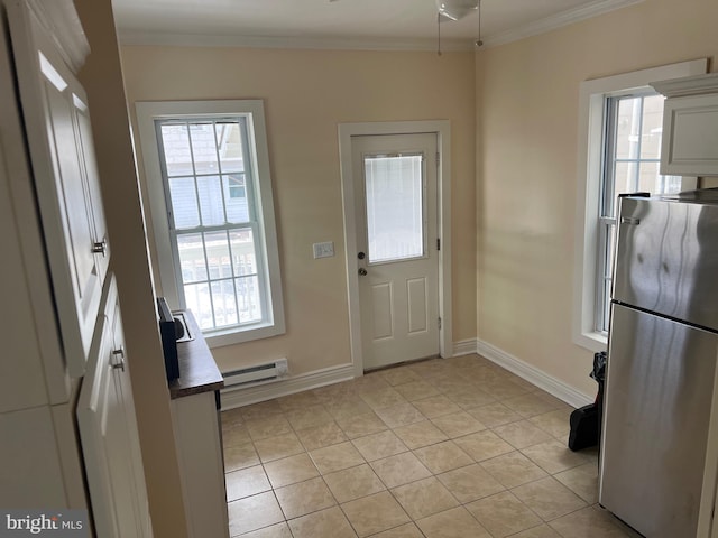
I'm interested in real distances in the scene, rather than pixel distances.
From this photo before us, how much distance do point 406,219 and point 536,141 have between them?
118cm

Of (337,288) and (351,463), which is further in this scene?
(337,288)

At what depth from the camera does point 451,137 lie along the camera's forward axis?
421 cm

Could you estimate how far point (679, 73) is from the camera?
8.66ft

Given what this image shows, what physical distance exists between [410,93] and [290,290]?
180 cm

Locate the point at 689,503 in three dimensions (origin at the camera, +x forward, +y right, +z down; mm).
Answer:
(2160, 1398, 995)

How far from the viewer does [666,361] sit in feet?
7.11

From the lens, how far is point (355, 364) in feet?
14.0

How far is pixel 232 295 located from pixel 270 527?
170 cm

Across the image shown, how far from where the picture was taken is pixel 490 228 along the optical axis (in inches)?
169

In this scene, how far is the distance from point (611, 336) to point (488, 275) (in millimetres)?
2012

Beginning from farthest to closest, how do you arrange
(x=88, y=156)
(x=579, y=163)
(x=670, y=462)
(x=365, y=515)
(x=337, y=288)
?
(x=337, y=288), (x=579, y=163), (x=365, y=515), (x=670, y=462), (x=88, y=156)

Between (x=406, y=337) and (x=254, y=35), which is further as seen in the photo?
(x=406, y=337)

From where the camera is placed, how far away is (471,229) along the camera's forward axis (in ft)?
14.6

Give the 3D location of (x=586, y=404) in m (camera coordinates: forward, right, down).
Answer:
(3.54, 1.58, 0.94)

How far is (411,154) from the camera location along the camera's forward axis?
416 centimetres

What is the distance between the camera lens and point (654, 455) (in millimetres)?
2281

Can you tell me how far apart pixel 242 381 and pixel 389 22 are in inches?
107

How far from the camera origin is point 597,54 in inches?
122

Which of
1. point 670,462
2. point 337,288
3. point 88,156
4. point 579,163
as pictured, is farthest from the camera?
point 337,288

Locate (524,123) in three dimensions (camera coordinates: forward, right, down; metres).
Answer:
(3.75, 1.21, -1.07)

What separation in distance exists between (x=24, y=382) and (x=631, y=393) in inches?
96.2

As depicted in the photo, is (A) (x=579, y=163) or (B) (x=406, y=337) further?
(B) (x=406, y=337)
